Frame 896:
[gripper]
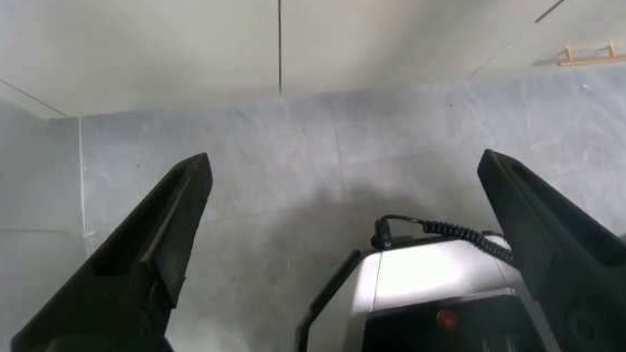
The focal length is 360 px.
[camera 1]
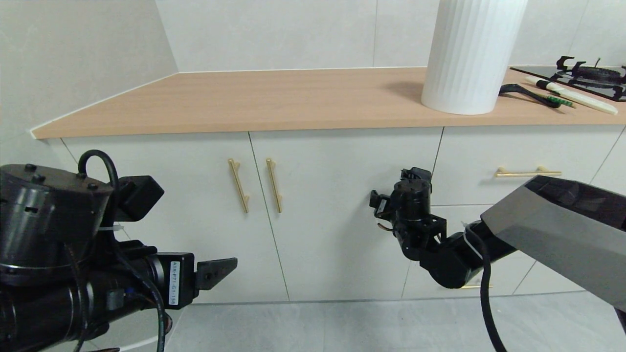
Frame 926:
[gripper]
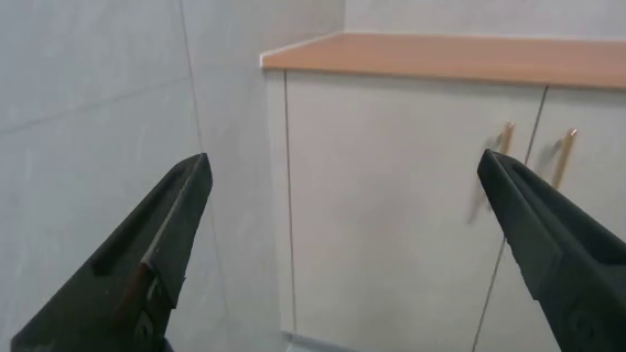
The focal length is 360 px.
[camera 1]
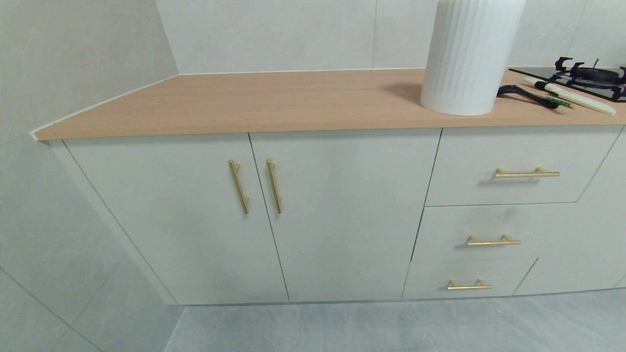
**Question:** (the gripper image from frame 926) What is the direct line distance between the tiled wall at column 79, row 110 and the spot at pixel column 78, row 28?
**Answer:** 6.6 cm

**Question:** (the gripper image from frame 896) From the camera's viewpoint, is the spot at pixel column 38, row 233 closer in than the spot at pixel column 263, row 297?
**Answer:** yep

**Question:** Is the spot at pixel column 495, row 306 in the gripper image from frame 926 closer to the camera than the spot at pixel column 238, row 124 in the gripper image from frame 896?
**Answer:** yep

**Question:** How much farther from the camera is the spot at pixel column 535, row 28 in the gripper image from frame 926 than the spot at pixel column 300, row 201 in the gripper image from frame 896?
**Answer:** 15.1 cm

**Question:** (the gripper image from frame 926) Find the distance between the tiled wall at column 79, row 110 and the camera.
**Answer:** 31.0 cm

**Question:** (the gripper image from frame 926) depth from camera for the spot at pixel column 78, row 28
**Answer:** 29.9 cm

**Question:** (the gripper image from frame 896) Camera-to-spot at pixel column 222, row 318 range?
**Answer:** 73.4 cm

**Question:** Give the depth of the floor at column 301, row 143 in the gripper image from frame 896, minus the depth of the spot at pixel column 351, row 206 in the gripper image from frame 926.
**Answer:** 14.1 cm

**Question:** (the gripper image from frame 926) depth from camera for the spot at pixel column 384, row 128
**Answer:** 57.9 cm

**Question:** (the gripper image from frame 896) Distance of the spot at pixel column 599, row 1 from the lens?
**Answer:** 53.9 cm

